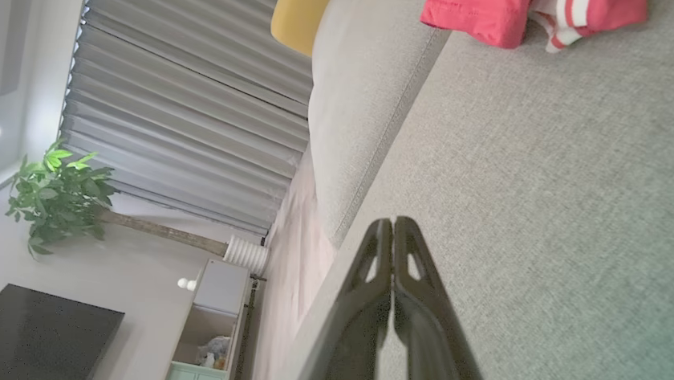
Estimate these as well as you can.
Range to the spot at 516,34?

180 millimeters, roughly.

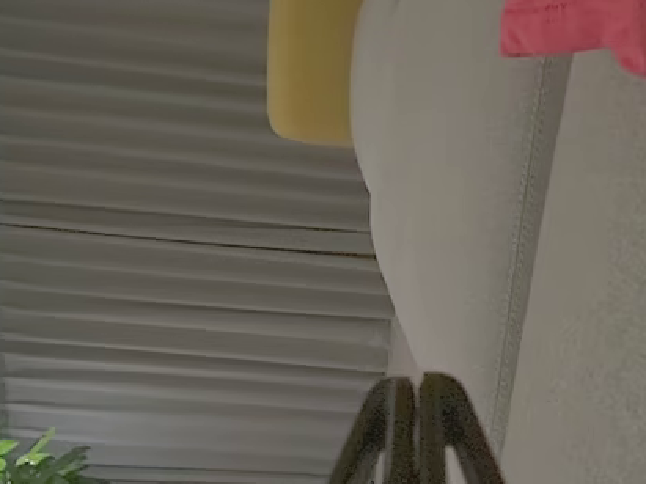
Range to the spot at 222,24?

3616 millimeters, roughly.

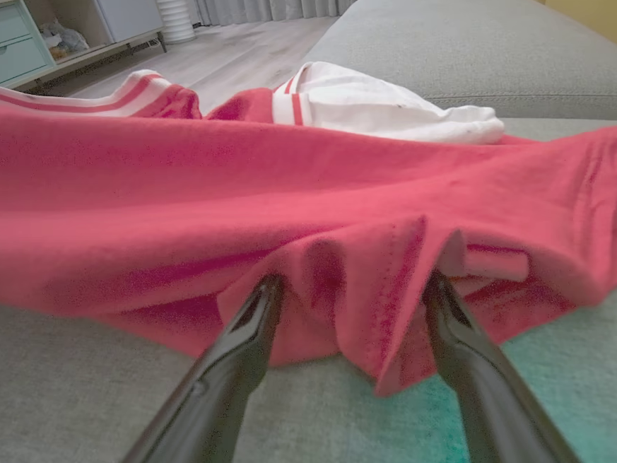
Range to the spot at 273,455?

94 millimeters, roughly.

